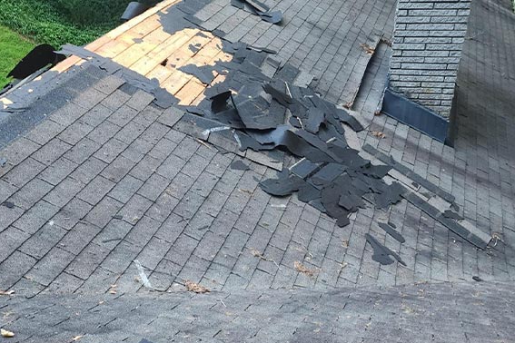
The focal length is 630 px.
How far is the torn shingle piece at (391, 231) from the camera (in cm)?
701.6
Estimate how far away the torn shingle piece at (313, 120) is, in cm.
803.9
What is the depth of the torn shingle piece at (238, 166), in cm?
701.2
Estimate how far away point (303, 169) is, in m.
7.234
